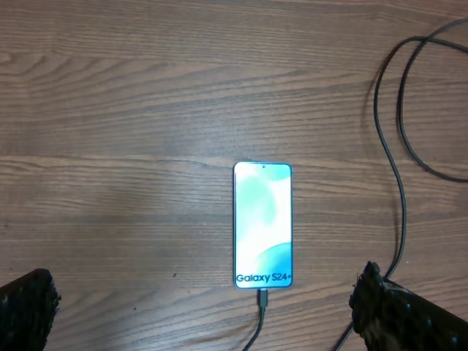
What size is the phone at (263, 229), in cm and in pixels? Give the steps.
Actual span: about 15.7 cm
Endpoints: (263, 162), (263, 288)
Span in the image = 288 - 162 = 126 px
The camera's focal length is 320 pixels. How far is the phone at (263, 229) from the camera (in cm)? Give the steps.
Depth = focal length * actual span / span in the image = 320 * 15.7 / 126 = 39.9 cm
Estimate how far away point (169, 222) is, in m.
0.391
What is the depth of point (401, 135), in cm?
44.2
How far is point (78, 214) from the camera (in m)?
0.376
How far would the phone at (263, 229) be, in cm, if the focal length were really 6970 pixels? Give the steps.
Depth = focal length * actual span / span in the image = 6970 * 15.7 / 126 = 868.5 cm
